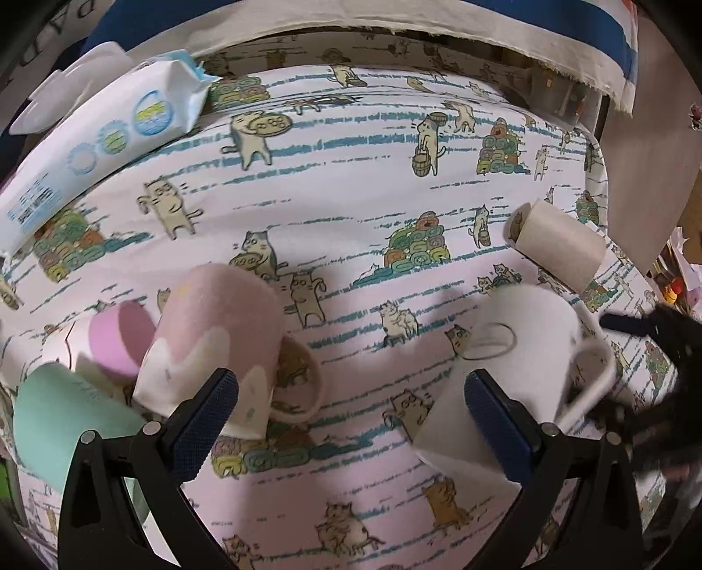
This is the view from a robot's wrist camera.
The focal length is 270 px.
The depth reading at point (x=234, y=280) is 14.4 cm.
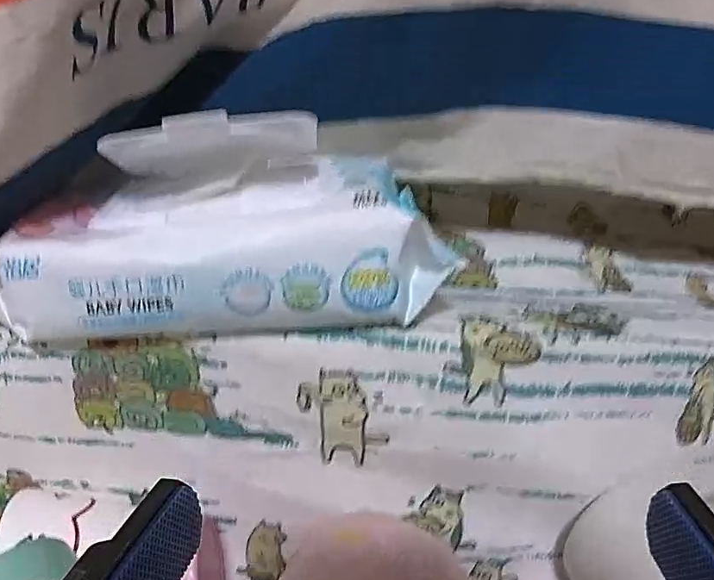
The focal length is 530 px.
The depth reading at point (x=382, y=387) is 23.5 cm.
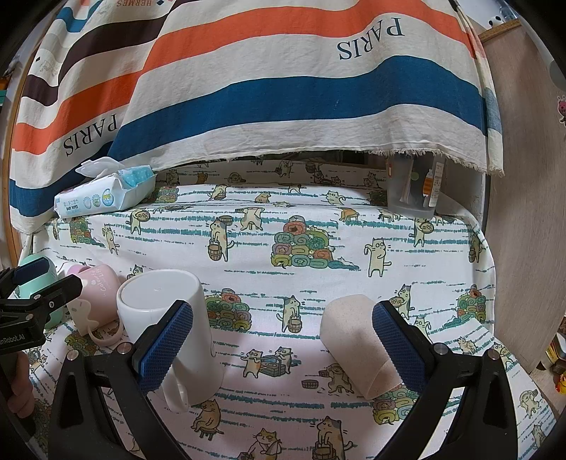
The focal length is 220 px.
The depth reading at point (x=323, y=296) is 26.9 cm.
